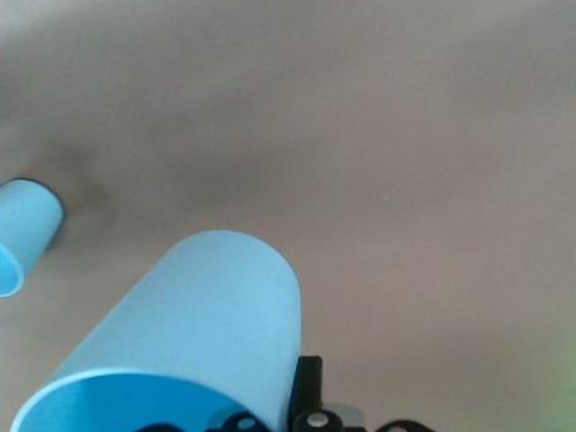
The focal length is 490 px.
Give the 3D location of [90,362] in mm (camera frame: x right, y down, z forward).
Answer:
(-47, 35, 119)

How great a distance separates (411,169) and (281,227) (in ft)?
0.426

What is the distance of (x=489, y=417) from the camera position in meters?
0.566

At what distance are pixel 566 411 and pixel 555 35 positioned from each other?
0.443m

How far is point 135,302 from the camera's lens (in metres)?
0.141

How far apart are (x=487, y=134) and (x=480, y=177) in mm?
39

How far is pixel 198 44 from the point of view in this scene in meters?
0.350

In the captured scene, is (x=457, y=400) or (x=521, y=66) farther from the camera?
(x=457, y=400)

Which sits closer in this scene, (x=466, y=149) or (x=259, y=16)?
(x=259, y=16)

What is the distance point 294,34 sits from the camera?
1.092 feet

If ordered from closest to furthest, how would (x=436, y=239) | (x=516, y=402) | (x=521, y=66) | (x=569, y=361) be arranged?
(x=521, y=66)
(x=436, y=239)
(x=569, y=361)
(x=516, y=402)

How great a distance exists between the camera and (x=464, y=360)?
20.02 inches

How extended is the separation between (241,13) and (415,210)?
0.208 m

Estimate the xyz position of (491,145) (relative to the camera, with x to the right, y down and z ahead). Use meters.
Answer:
(0.155, -0.054, 0.356)

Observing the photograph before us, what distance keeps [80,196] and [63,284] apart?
12.8 cm

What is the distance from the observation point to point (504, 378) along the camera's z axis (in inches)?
20.41

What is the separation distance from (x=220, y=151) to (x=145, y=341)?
0.962 feet

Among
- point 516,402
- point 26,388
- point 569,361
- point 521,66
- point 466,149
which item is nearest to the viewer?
point 521,66

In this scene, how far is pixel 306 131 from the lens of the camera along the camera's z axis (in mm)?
377

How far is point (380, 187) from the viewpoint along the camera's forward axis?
0.396 metres

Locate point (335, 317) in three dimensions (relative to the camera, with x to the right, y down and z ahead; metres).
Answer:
(0.050, 0.105, 0.502)

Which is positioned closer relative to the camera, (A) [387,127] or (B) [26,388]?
(A) [387,127]

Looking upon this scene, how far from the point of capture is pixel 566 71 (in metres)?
0.312
